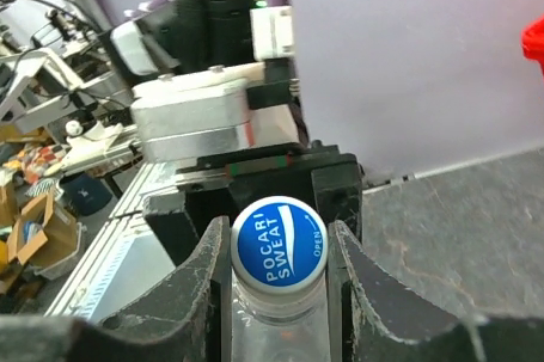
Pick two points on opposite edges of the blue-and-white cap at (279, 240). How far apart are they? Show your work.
True size ≈ 2.8 cm
Edges: (279, 196), (279, 294)
Apparent size = 294 - 196 = 98 px
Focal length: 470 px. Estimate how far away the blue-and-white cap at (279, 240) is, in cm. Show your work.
Distance from the camera = focal length * true size / apparent size = 470 * 2.8 / 98 = 13.4 cm
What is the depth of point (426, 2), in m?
0.67
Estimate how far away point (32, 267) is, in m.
2.51
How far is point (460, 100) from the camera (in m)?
0.74
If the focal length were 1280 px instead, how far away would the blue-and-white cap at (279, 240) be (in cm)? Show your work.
Distance from the camera = focal length * true size / apparent size = 1280 * 2.8 / 98 = 36.6 cm
